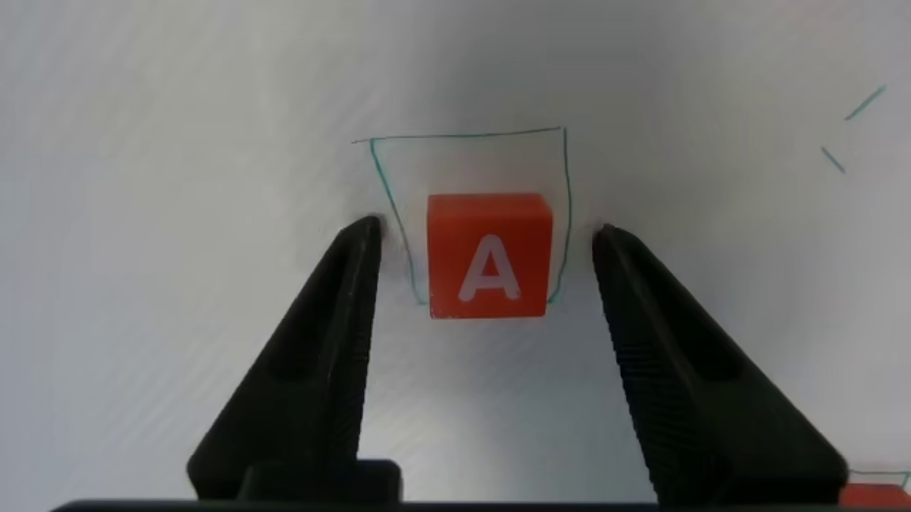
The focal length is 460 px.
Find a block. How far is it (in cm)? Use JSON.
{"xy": [488, 256], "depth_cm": 10.9}
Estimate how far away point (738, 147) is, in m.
0.12
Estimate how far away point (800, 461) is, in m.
0.07
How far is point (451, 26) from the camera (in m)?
0.10
